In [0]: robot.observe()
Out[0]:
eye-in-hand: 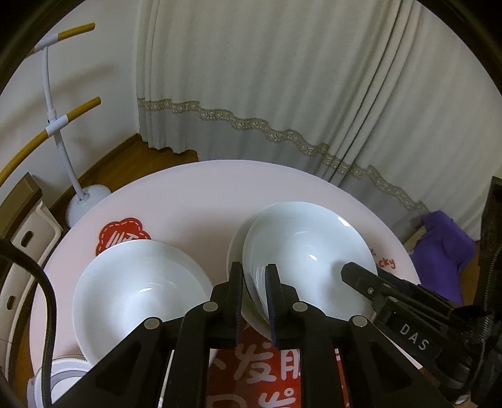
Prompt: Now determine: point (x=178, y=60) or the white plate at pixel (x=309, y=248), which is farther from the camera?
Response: point (x=178, y=60)

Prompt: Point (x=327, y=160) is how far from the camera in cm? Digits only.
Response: 83.2

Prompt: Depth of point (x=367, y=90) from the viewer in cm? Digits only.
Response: 53.9

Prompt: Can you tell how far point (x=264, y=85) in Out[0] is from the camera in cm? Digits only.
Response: 71.5

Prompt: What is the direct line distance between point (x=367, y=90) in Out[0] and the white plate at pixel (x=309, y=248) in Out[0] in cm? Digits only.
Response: 71.9

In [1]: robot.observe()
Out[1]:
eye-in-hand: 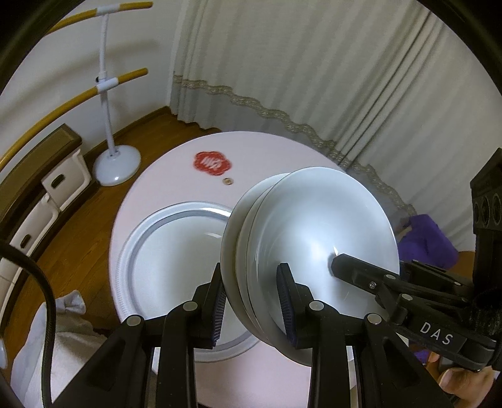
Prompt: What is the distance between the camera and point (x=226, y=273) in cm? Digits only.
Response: 10.6

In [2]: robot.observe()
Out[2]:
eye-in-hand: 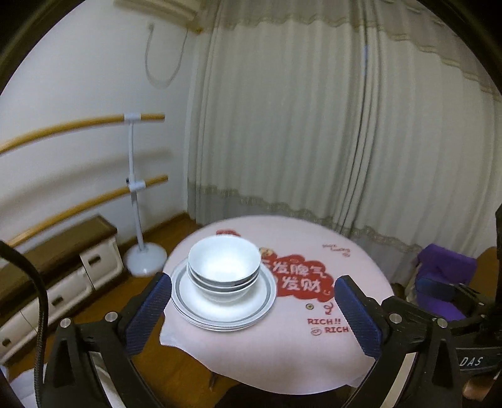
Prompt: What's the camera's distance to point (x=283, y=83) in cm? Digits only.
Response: 105.3

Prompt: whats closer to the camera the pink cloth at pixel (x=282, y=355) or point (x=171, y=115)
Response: pink cloth at pixel (x=282, y=355)

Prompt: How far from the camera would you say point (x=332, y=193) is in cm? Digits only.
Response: 119.8

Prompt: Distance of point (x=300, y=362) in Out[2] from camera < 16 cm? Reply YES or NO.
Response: NO

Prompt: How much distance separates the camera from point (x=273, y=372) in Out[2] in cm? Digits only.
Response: 26.1

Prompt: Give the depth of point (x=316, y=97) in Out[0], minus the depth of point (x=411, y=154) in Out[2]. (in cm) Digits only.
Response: -16.7

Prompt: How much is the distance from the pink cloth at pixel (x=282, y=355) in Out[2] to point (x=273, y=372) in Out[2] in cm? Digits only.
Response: 3.9

